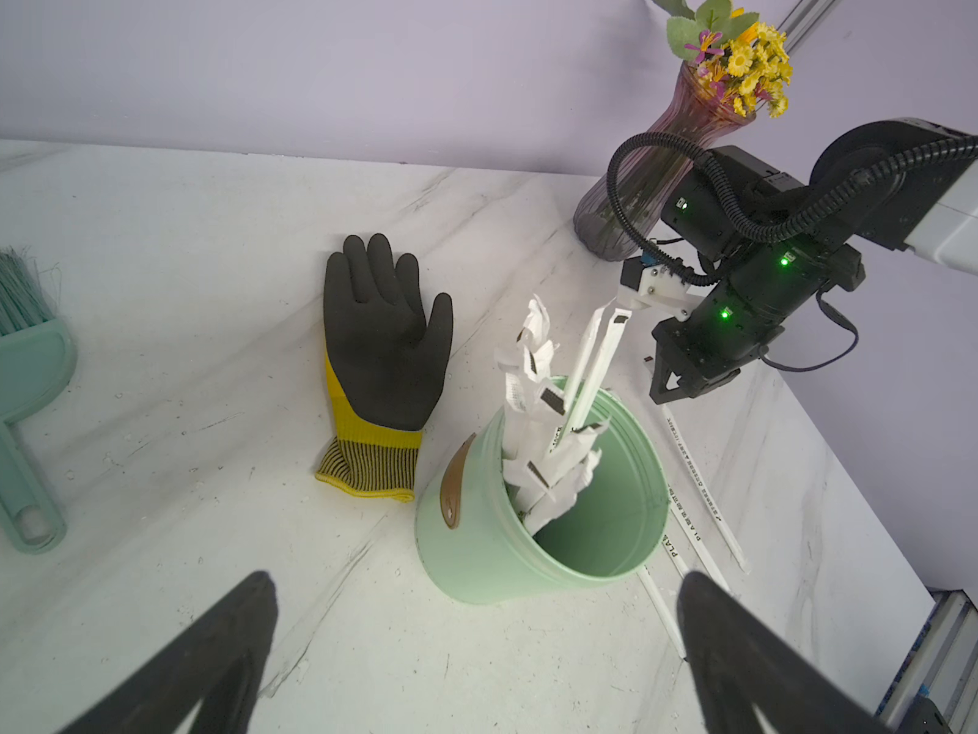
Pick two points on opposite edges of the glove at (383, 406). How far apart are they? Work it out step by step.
True size ≈ 22.1 cm
Edges: (380, 496), (390, 251)
Apparent size = √((390 - 380)² + (496 - 251)²) = 245 px
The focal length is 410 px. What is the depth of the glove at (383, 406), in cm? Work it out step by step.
Depth = focal length × true size / apparent size = 410 × 22.1 / 245 = 37.0 cm
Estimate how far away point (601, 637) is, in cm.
33.9
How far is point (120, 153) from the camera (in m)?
0.367
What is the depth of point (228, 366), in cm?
32.2
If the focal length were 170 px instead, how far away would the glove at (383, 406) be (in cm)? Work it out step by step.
Depth = focal length × true size / apparent size = 170 × 22.1 / 245 = 15.3 cm
